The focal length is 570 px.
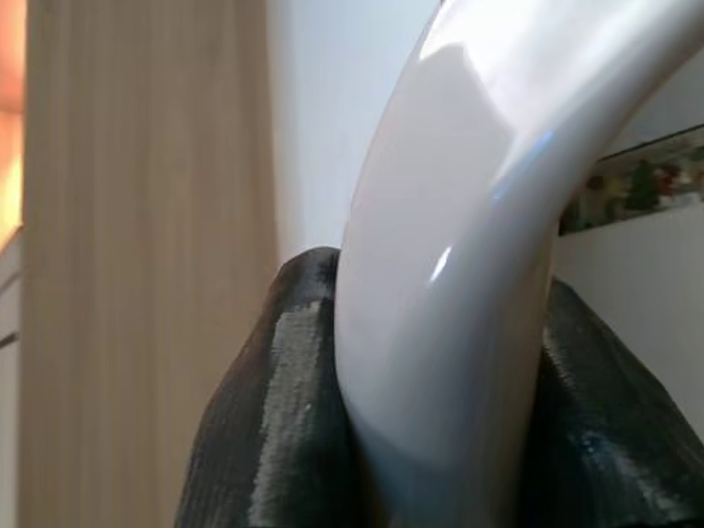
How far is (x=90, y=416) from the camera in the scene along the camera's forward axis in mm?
847

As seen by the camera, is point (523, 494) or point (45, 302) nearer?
point (523, 494)

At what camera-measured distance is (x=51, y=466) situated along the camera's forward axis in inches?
32.00

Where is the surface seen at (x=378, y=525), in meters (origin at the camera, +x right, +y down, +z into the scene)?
(0.003, 0.029, 0.062)

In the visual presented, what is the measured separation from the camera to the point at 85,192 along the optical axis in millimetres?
863

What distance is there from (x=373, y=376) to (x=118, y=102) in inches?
37.87

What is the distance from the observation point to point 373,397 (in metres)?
0.056

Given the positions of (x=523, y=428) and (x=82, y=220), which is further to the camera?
(x=82, y=220)

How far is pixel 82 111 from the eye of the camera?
0.875m

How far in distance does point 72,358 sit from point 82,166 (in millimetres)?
289

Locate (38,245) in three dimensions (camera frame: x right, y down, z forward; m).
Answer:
(-0.457, -0.027, 0.827)

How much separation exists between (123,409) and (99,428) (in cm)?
4.3

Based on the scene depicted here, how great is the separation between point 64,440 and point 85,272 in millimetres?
248

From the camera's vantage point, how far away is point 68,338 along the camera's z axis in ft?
2.725

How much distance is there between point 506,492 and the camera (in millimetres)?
61

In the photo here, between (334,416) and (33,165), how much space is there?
92.8 centimetres

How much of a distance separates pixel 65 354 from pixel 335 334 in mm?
884

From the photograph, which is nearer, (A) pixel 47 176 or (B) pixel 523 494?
(B) pixel 523 494

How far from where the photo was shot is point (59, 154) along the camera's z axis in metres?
0.854

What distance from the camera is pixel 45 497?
80.4 cm

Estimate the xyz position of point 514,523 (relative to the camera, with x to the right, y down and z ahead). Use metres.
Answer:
(0.019, 0.030, 0.064)
